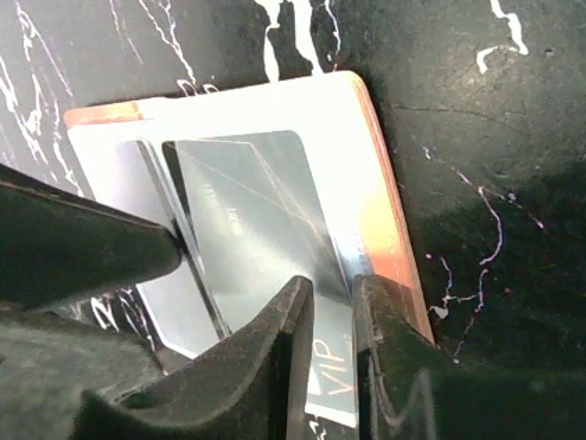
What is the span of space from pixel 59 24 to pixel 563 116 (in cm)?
18.9

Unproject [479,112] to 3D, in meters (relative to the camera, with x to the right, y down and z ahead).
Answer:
(0.035, -0.020, 0.108)

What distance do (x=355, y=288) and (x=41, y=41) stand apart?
0.177 metres

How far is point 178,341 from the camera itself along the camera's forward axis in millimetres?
257

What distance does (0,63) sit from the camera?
288mm

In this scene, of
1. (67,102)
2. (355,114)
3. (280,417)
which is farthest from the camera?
(67,102)

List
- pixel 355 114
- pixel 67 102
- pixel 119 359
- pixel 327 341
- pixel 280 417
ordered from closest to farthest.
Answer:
pixel 280 417
pixel 355 114
pixel 119 359
pixel 327 341
pixel 67 102

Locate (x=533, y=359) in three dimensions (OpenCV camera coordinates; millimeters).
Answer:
(51, 30, 124)

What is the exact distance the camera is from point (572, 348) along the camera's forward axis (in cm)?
11.4

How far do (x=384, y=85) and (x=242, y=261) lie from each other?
3.21 inches

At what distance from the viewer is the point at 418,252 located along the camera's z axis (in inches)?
5.37

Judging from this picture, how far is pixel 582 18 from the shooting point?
0.087 meters

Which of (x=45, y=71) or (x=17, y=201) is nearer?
(x=17, y=201)

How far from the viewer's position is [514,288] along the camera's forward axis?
120 millimetres

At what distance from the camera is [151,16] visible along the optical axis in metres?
0.178

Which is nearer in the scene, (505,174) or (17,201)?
(505,174)

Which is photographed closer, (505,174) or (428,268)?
(505,174)

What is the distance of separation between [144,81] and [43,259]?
0.207ft

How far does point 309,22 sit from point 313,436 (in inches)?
5.81

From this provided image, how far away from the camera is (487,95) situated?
0.346 feet

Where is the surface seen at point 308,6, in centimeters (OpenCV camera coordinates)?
(0.4, -4.6, 13.0)

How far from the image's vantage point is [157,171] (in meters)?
0.198

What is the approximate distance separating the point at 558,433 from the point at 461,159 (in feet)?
0.298
